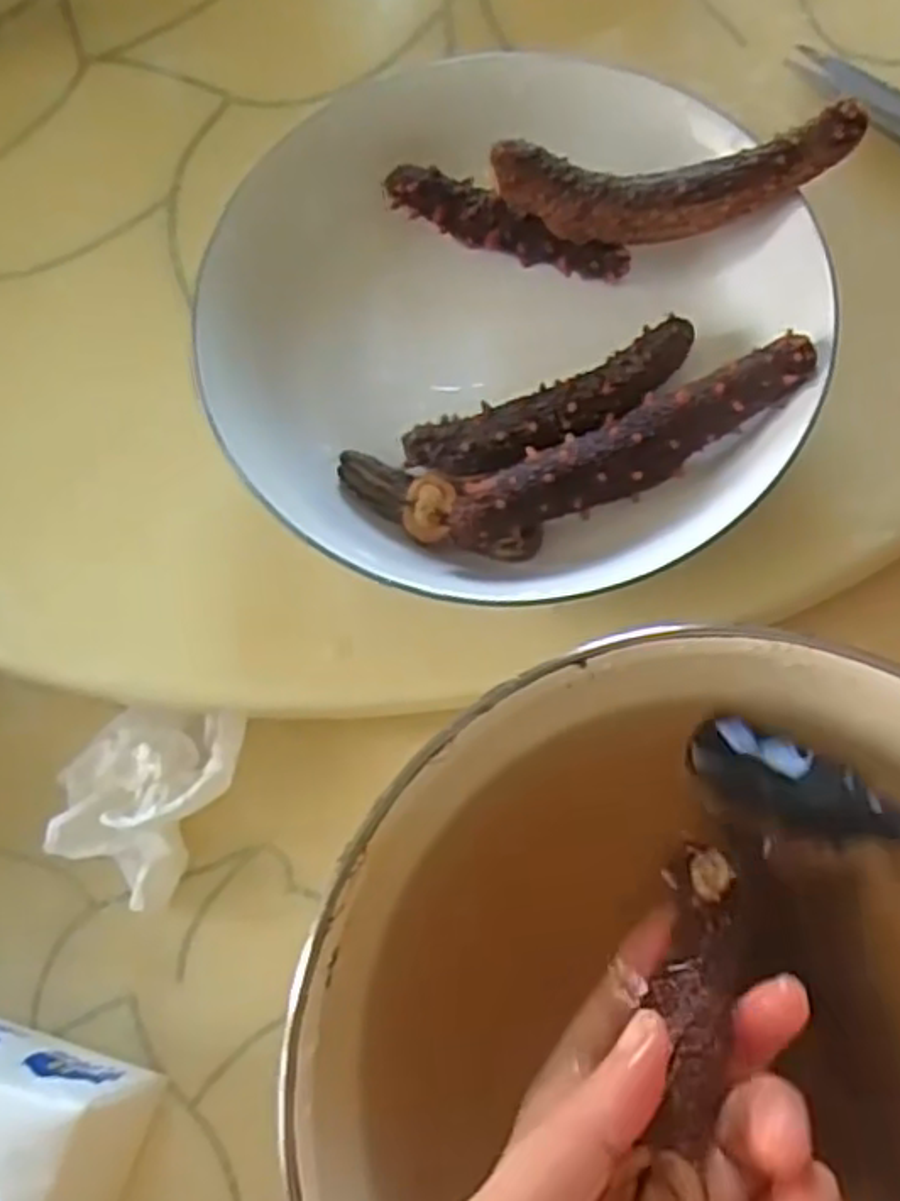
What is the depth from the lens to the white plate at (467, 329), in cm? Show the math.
Edge pixels: (194, 329), (837, 329)
True span parallel to the image plane: about 19.7 cm
Span in pixels = 837 - 194 = 643 px
Focal length: about 970 px
Depth = focal length * true span / span in pixels = 970 * 19.7 / 643 = 29.7 cm
